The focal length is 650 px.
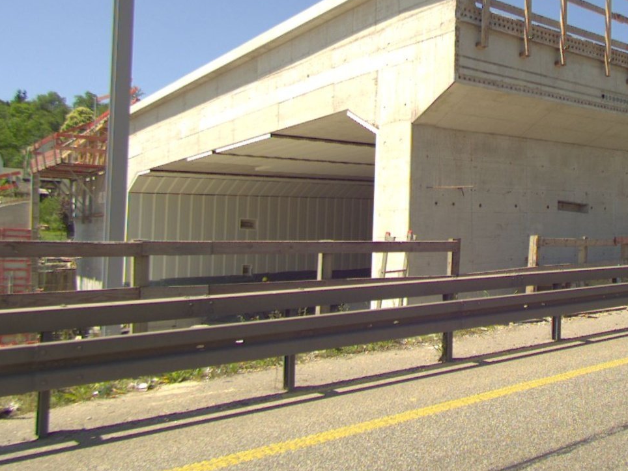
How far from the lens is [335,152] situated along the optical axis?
64.2ft

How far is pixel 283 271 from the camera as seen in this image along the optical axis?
29720mm

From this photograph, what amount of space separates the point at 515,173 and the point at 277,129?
6068 mm

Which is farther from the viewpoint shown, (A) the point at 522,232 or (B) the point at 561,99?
(A) the point at 522,232

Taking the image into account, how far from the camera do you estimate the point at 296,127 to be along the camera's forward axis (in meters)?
15.8

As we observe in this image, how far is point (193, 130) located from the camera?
20722mm

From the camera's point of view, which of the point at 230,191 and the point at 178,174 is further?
the point at 230,191

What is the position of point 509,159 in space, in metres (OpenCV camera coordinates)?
(4.12, -1.54, 13.27)

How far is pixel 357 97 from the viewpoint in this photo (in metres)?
13.4

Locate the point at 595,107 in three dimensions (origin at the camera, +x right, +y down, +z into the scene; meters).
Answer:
(6.00, -2.64, 13.11)

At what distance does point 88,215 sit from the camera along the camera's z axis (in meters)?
29.8

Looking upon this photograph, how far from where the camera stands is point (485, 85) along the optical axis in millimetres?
11297

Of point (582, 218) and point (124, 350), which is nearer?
point (582, 218)

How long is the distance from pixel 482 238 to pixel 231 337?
12349 mm

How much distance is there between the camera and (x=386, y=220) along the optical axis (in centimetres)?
1239

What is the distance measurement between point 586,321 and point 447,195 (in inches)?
151

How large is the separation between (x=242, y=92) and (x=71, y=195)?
706 inches

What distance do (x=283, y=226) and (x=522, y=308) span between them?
74.8ft

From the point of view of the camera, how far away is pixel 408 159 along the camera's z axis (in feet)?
39.2

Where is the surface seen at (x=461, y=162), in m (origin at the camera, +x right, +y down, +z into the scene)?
(2.92, -1.39, 12.54)

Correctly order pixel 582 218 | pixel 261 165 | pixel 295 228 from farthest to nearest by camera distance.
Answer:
1. pixel 295 228
2. pixel 261 165
3. pixel 582 218

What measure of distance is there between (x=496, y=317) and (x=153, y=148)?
1884cm

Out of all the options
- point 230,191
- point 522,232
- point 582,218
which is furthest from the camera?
point 230,191
